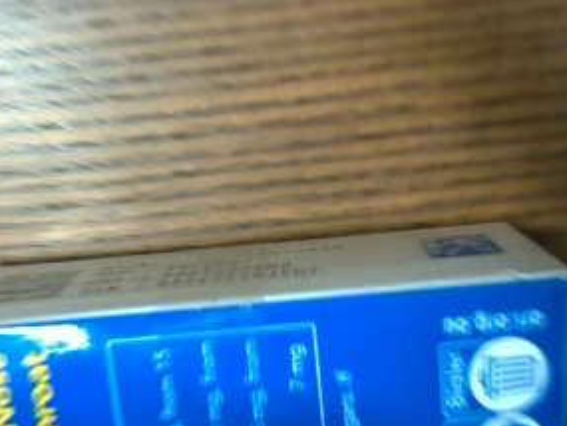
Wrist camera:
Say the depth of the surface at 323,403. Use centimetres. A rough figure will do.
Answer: ~7 cm.
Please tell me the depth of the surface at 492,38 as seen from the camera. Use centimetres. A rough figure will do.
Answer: ~9 cm.
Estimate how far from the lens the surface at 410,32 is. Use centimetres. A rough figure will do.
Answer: ~9 cm.
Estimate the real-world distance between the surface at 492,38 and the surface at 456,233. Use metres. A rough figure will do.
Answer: ~0.03 m.
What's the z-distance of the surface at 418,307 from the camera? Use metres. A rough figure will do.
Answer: ~0.07 m.
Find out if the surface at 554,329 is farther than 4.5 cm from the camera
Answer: Yes.
